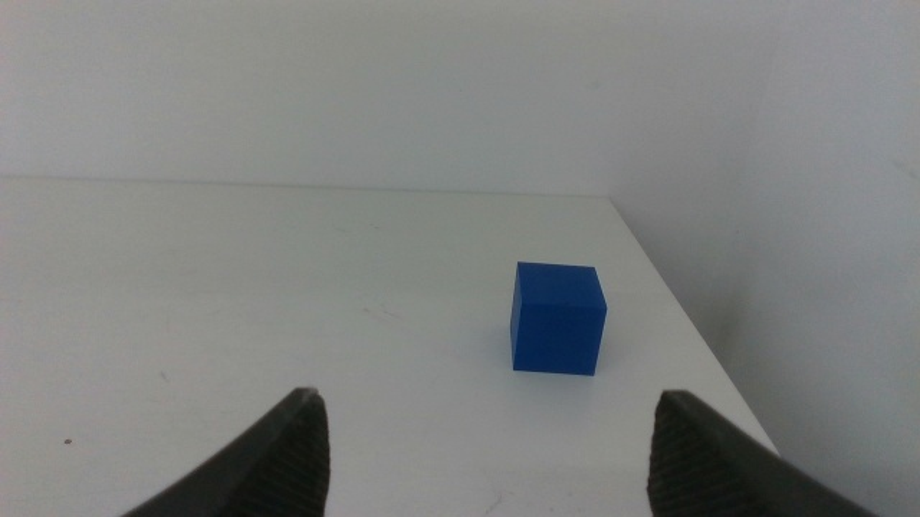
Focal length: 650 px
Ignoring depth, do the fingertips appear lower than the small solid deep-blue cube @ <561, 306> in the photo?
yes
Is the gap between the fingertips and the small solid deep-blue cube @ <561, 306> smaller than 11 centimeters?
no
